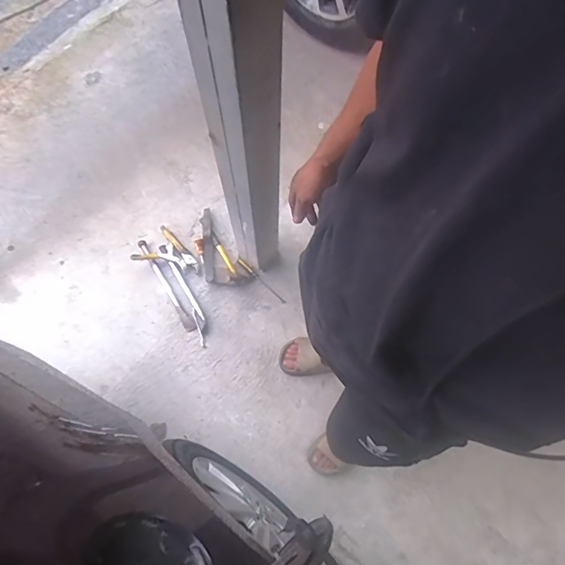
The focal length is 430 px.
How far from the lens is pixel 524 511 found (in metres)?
1.37

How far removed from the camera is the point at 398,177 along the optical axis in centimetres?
33.7

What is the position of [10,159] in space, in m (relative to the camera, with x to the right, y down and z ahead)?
(-1.100, -0.499, 1.778)

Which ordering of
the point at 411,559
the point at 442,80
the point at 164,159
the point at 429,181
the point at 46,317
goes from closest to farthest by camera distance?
1. the point at 442,80
2. the point at 429,181
3. the point at 411,559
4. the point at 46,317
5. the point at 164,159

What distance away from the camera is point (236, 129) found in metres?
0.73

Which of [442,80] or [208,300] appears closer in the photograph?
[442,80]

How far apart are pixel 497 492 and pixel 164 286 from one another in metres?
1.30

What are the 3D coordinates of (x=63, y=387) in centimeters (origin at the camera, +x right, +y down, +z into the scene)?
(-42.1, 20.1, 84.5)

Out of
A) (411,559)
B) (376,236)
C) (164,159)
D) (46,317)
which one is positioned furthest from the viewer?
(164,159)

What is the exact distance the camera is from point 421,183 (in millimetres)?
309

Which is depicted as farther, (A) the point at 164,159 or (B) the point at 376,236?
(A) the point at 164,159

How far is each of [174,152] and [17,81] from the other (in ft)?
2.78

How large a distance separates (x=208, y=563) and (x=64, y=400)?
0.40 meters

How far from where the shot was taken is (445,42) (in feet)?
0.82

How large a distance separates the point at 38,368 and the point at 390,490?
109.3 cm

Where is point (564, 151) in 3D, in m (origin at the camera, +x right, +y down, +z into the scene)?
(0.127, -0.059, 0.190)

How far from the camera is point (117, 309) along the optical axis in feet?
4.88

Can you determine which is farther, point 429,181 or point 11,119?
point 11,119

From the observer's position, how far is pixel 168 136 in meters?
1.75

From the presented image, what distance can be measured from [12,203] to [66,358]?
70.4 centimetres

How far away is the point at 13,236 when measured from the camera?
1.64 metres

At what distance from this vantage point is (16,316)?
150.2 centimetres

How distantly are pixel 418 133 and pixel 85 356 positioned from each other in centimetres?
141.0
